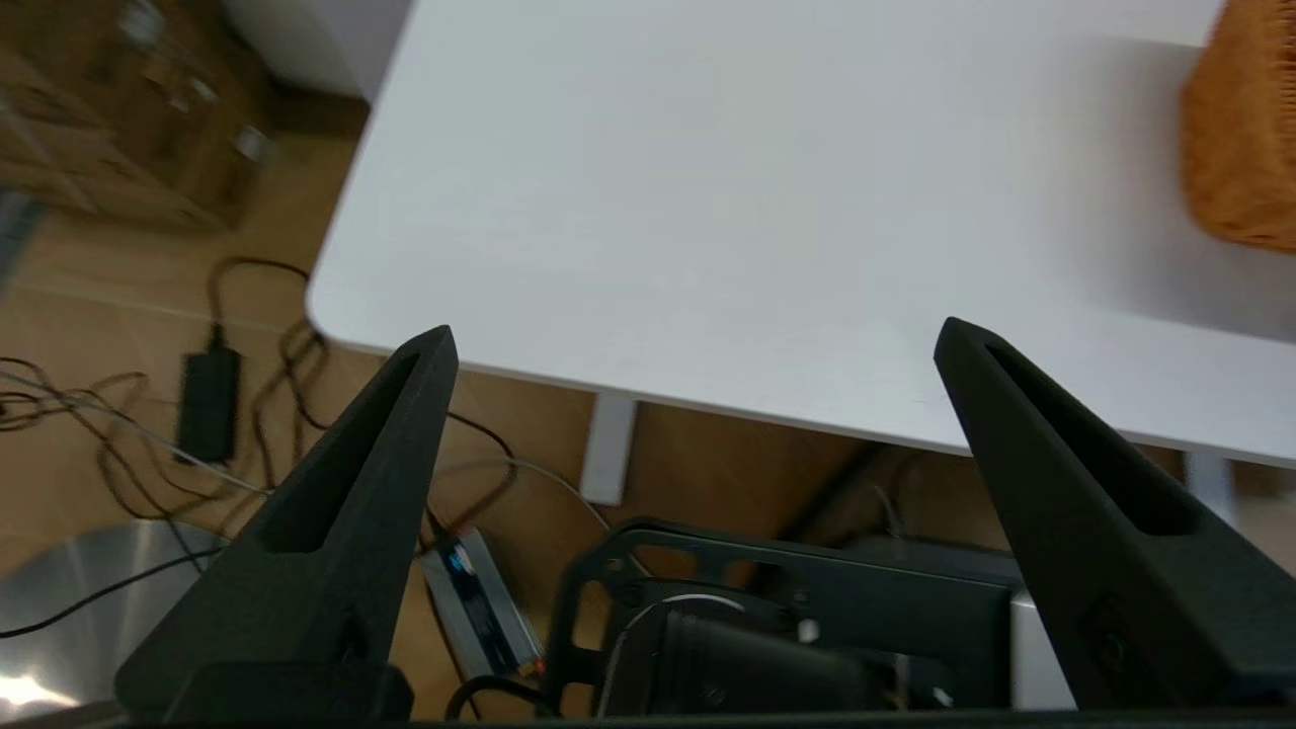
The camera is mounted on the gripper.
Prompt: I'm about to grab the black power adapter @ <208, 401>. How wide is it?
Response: around 3.2 in

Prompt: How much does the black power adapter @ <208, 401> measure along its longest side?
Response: around 7.7 in

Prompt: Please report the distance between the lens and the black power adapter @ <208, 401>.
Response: around 36.2 in

